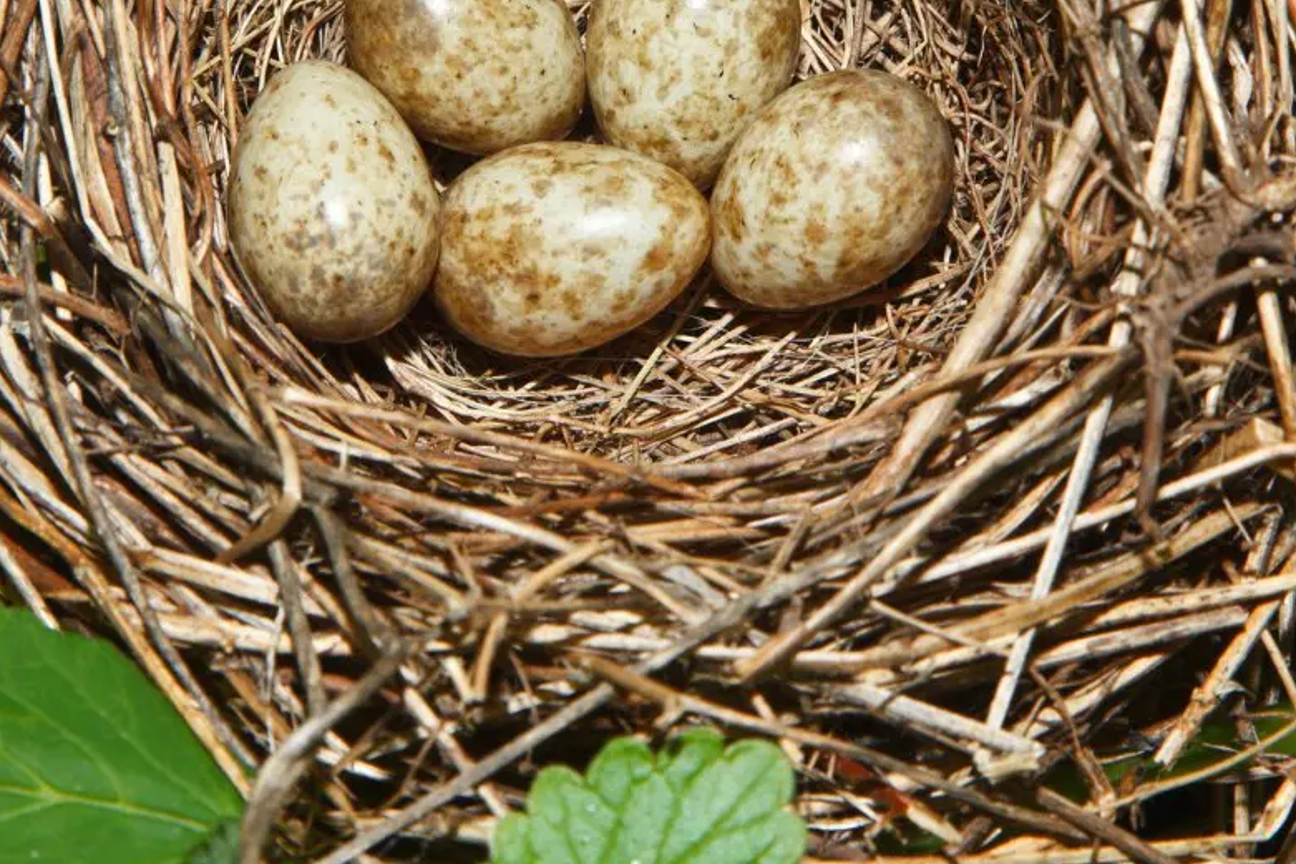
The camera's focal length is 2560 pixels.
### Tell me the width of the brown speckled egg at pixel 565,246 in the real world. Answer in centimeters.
1.6 cm

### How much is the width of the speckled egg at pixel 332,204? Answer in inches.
0.6 in

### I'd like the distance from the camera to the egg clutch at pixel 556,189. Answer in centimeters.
19.4 cm

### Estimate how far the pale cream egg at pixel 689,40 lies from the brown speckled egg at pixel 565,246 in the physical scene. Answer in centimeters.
1.9 cm

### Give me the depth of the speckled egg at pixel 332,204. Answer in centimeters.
18.7 cm

